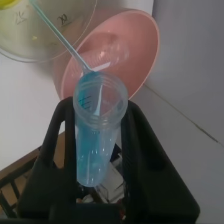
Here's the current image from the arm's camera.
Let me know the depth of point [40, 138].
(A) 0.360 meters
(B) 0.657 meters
A
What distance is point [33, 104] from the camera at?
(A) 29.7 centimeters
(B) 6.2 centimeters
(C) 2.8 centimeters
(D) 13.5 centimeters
A
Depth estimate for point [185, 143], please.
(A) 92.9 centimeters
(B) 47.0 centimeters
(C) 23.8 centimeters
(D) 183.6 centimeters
B
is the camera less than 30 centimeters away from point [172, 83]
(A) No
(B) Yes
A
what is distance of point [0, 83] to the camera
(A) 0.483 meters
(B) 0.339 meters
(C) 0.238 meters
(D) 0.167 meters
C
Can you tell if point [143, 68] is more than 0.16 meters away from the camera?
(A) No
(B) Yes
B
